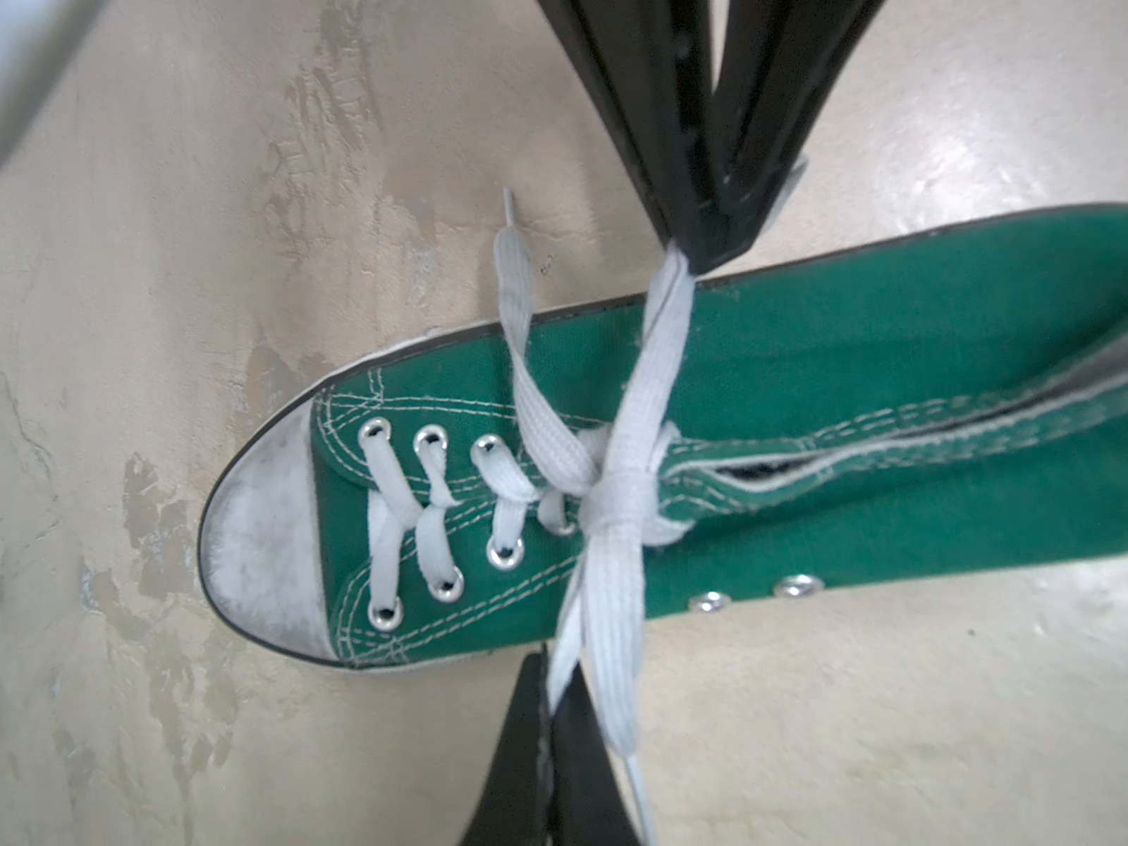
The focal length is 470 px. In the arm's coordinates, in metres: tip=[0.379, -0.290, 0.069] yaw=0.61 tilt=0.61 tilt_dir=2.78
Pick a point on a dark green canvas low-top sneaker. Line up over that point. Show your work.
Dark green canvas low-top sneaker: at (856, 439)
Going straight down, the gripper lands at: (614, 593)
Gap right in the image ≈ 0.057 m
Gap up in the image ≈ 0.045 m
Image right, in the arm's axes = (cos(yaw), sin(yaw)) = (cos(0.61), sin(0.61)) = (0.820, 0.573)
Image up, in the arm's axes = (-sin(yaw), cos(yaw)) = (-0.573, 0.820)
Move = gap right × image right + gap up × image up = 0.057 × (0.820, 0.573) + 0.045 × (-0.573, 0.820) = (0.021, 0.070) m
Target = tip + move = (0.379, -0.290) + (0.021, 0.070) = (0.400, -0.220) m
Length of the move = √(0.021² + 0.070²) = 0.073 m
Lined up to begin with (within 0.02 m)? 0.073 ≥ 0.02, so no
